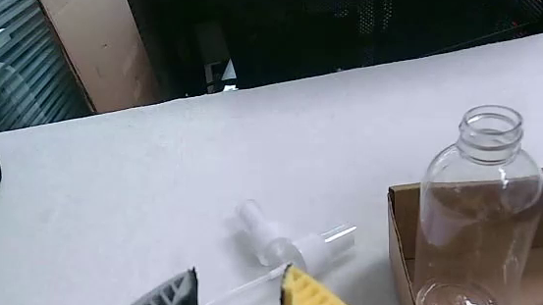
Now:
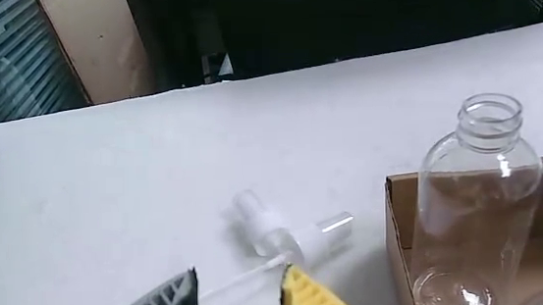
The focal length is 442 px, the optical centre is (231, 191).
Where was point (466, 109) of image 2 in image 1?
[467, 121]
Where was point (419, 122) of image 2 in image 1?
[421, 132]
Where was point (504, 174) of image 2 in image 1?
[504, 185]
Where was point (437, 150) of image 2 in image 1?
[438, 161]
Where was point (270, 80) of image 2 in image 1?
[273, 90]
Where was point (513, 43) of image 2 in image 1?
[514, 54]
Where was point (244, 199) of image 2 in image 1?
[247, 209]
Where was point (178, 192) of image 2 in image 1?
[181, 201]
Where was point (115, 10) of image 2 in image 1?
[119, 20]
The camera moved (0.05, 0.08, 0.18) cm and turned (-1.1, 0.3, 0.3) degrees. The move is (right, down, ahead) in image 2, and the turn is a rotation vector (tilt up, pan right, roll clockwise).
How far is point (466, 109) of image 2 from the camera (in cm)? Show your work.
Match in image 1: (467, 121)
Lens distortion: small
With the camera's turn undone = (467, 121) rotated by (1.1, -0.3, -0.3) degrees = (464, 111)
Shift in x = 464 - 466 = -2 px, too small to triangulate
Depth by eye ~ 16.3 cm
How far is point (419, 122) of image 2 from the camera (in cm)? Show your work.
Match in image 1: (421, 132)
Lens distortion: small
With the camera's turn undone = (421, 132) rotated by (1.1, -0.3, -0.3) degrees = (418, 122)
Shift in x = 418 - 419 = -1 px, too small to triangulate
Depth by eye ~ 35.0 cm
